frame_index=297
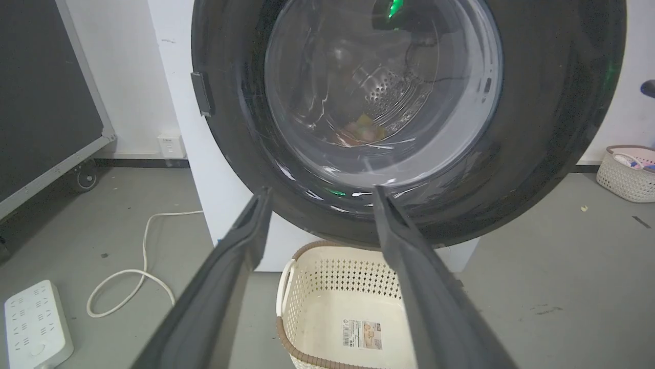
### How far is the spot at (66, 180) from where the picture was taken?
892 mm

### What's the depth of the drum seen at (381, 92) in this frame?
427 mm

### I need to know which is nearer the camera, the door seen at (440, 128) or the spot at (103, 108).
The door seen at (440, 128)

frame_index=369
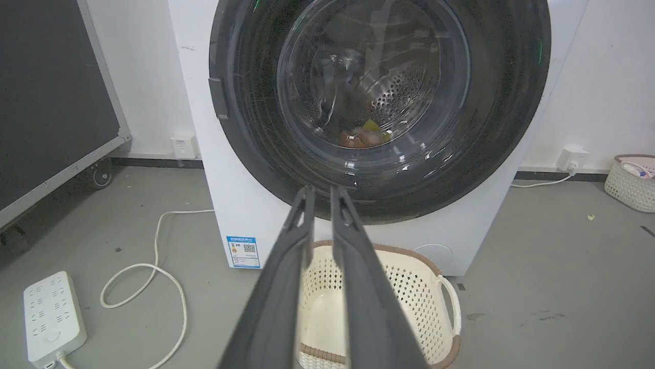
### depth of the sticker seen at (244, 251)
609 mm

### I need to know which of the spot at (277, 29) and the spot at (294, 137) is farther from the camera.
The spot at (294, 137)

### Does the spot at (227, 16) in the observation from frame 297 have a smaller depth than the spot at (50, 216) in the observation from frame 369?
Yes

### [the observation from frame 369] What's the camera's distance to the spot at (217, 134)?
446 mm

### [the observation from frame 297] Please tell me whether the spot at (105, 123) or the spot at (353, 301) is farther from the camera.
The spot at (105, 123)

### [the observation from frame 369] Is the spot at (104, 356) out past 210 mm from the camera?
Yes

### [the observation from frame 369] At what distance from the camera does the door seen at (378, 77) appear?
432 mm

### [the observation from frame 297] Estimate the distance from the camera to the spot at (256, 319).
555 mm

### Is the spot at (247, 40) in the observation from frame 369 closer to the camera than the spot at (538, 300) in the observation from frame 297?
Yes

